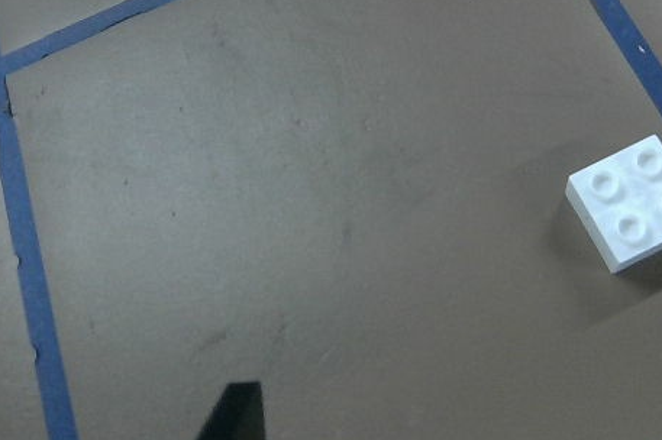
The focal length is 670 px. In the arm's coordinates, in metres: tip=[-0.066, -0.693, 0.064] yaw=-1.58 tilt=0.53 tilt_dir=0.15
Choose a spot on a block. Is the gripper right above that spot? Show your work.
Block: pixel (635, 203)
Spot straight below the gripper: (472, 408)
Offset right in the image ≈ 0.054 m
Offset up in the image ≈ 0.058 m
Image right, in the arm's axes = (cos(yaw), sin(yaw)) = (cos(-1.58), sin(-1.58)) = (-0.009, -1.000)
Image up, in the arm's axes = (-sin(yaw), cos(yaw)) = (1.000, -0.009)
Move = offset right × image right + offset up × image up = 0.054 × (-0.009, -1.000) + 0.058 × (1.000, -0.009) = (0.058, -0.055) m
New position = tip + move = (-0.066, -0.693) + (0.058, -0.055) = (-0.008, -0.748) m
Length of the move = √(0.058² + (-0.055)²) = 0.080 m
Lined up (within 0.02 m)? 0.080 ≥ 0.02, so no
